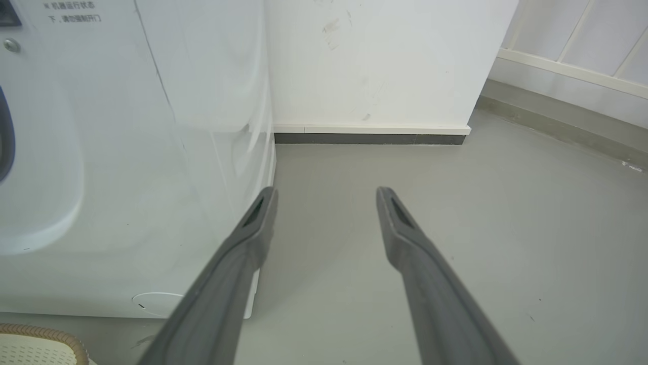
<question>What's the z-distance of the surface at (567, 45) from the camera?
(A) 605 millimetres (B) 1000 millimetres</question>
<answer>B</answer>
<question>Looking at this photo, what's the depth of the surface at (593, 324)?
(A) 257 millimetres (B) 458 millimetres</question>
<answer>B</answer>
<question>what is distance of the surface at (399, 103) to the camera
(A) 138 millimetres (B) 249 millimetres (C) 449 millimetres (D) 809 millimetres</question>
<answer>D</answer>
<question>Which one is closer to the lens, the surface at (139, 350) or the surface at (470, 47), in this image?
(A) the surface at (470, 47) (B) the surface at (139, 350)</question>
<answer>B</answer>
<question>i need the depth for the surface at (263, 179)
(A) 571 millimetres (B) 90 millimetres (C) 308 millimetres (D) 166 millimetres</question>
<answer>A</answer>
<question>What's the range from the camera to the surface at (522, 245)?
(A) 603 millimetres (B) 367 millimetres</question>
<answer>A</answer>
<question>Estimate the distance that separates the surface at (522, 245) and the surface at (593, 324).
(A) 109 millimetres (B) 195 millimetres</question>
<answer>B</answer>
